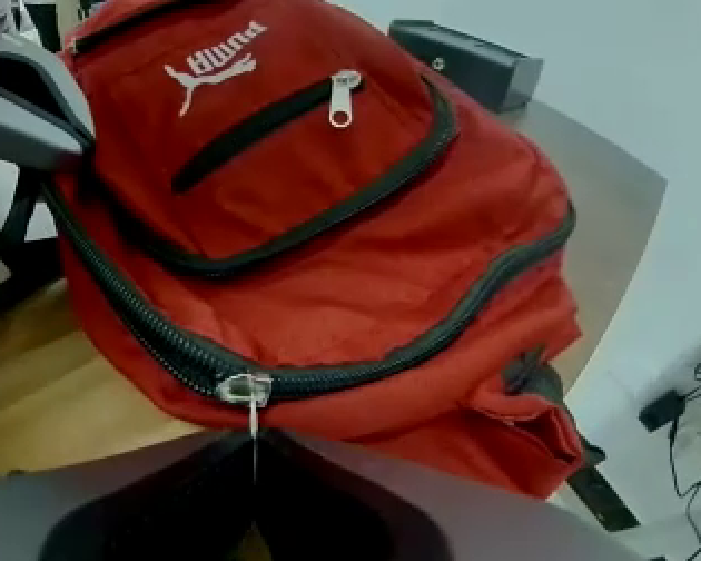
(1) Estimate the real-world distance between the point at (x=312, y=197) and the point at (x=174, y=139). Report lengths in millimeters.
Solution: Between the point at (x=312, y=197) and the point at (x=174, y=139), the distance is 99 millimeters.
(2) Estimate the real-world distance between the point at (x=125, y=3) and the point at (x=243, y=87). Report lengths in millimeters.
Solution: Between the point at (x=125, y=3) and the point at (x=243, y=87), the distance is 172 millimeters.
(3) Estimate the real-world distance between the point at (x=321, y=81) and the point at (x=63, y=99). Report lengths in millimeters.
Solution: Between the point at (x=321, y=81) and the point at (x=63, y=99), the distance is 162 millimeters.
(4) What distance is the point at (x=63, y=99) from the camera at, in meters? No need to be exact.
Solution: From the lens, the point at (x=63, y=99) is about 0.13 meters away.
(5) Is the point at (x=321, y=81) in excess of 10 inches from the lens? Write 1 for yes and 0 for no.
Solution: 0
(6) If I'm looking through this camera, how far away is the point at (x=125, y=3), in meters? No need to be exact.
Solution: Measured from the camera, the point at (x=125, y=3) is 0.20 meters away.
